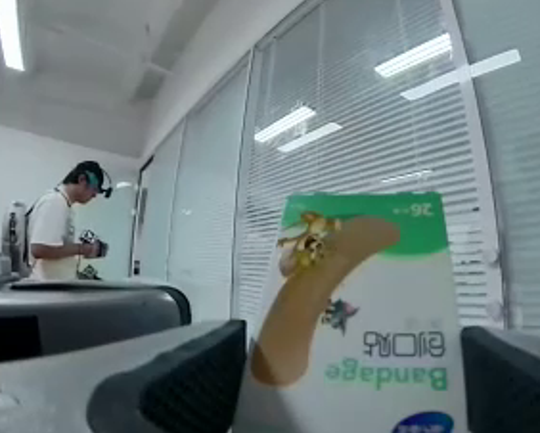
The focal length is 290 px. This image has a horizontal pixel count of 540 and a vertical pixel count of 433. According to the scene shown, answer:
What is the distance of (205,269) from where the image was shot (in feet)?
5.473

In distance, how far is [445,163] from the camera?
584 millimetres

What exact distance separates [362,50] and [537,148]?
0.673 meters

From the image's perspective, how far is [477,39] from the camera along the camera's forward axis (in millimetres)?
513

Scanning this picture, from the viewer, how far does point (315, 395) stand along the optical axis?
8.1cm

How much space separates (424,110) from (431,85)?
0.241 feet

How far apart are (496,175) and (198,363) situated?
644mm

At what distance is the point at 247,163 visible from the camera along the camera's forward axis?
140.9 centimetres

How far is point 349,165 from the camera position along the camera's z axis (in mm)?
853

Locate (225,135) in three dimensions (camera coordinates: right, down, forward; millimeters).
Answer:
(-278, -479, 1717)

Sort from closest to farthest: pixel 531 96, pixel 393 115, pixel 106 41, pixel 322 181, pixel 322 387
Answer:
pixel 322 387 → pixel 531 96 → pixel 393 115 → pixel 322 181 → pixel 106 41

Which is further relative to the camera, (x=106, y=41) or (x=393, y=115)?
(x=106, y=41)

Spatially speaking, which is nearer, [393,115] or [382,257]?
[382,257]

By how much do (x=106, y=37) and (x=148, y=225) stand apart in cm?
222.2

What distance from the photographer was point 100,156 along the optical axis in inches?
157.63

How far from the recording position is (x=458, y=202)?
549 mm

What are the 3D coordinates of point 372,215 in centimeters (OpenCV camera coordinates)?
(3.9, 0.0, 10.5)

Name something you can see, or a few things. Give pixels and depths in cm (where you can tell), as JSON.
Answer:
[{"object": "person", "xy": [52, 225]}, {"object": "green-and-white bandage package", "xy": [349, 353], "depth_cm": 8.5}]
